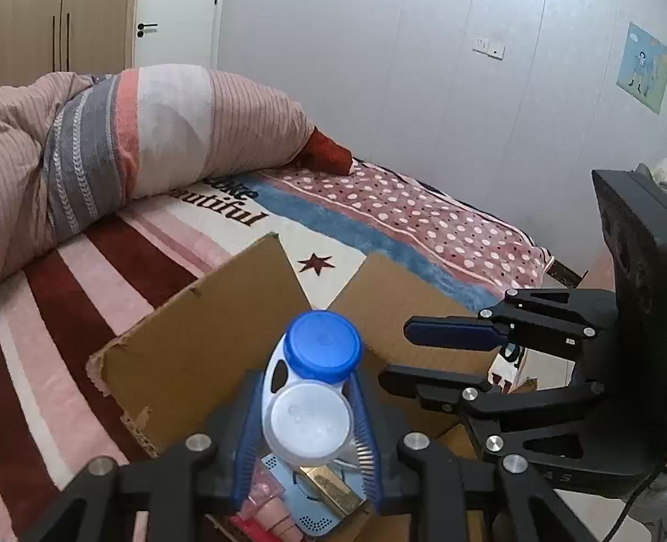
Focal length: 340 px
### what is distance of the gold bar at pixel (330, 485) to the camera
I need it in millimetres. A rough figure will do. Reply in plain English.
The picture puts the gold bar at pixel (330, 485) at a depth of 214mm.

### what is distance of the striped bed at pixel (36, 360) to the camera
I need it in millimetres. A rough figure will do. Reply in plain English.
The picture puts the striped bed at pixel (36, 360) at a depth of 270mm.

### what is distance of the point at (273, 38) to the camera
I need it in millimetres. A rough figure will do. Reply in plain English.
The picture puts the point at (273, 38) at a depth of 2010mm.

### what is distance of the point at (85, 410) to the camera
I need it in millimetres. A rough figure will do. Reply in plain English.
The picture puts the point at (85, 410) at a depth of 243mm.

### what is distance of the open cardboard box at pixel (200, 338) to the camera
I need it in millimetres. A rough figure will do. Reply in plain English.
The picture puts the open cardboard box at pixel (200, 338) at a depth of 177mm.

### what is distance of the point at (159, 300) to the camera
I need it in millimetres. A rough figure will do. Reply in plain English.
The picture puts the point at (159, 300) at a depth of 378mm.

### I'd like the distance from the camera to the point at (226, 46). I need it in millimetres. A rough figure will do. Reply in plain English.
Relative to the camera, the point at (226, 46) sits at a depth of 2268mm.

